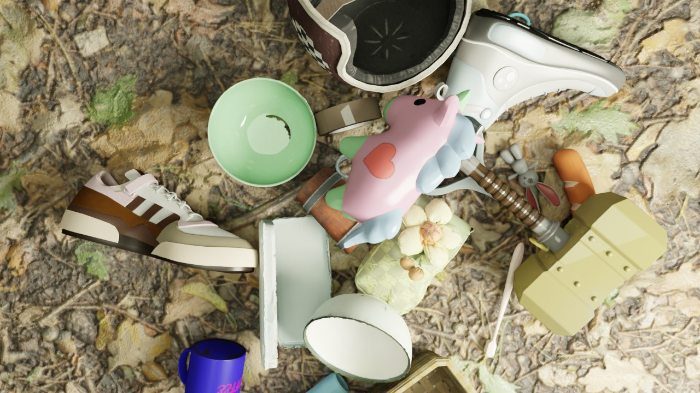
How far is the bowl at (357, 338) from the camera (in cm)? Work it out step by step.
Opposite edges: (303, 338), (410, 338)
True size ≈ 15.1 cm
Apparent size = 410 - 303 = 107 px
Focal length ≈ 500 px
Depth = focal length × true size / apparent size = 500 × 15.1 / 107 = 70.6 cm
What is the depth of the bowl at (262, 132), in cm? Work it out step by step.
Opposite edges: (207, 134), (317, 135)
True size ≈ 15.9 cm
Apparent size = √((317 - 207)² + (135 - 134)²) = 110 px
Depth = focal length × true size / apparent size = 500 × 15.9 / 110 = 72.3 cm
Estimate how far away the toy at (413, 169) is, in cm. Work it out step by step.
Opposite edges: (343, 216), (469, 90)
True size ≈ 22.3 cm
Apparent size = √((469 - 343)² + (216 - 90)²) = 178 px
Depth = focal length × true size / apparent size = 500 × 22.3 / 178 = 62.6 cm
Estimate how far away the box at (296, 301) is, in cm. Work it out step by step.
Opposite edges: (273, 219), (276, 366)
True size ≈ 21.3 cm
Apparent size = √((276 - 273)² + (366 - 219)²) = 147 px
Depth = focal length × true size / apparent size = 500 × 21.3 / 147 = 72.4 cm
